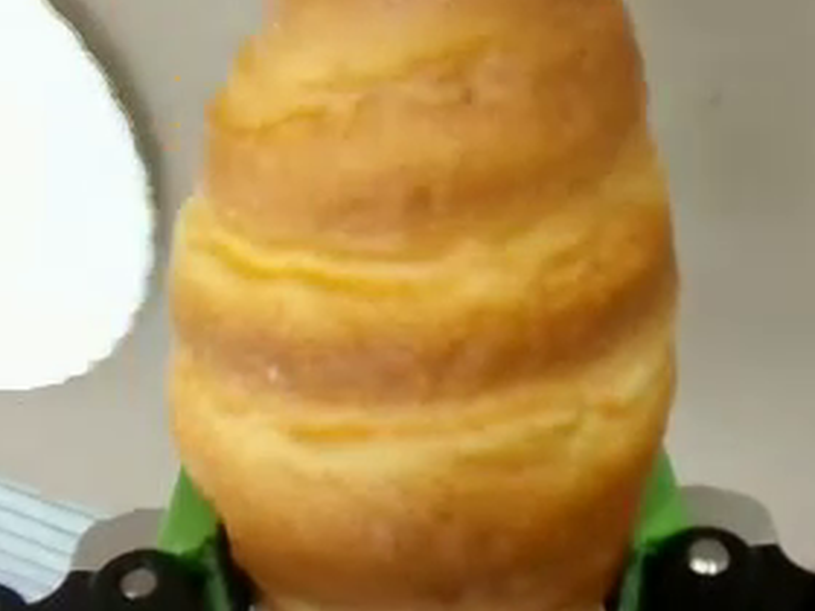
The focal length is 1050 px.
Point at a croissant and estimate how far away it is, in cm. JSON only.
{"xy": [426, 274], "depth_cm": 9.5}
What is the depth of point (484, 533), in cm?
9.8
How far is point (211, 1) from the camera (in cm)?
34.9
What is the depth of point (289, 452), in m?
0.100
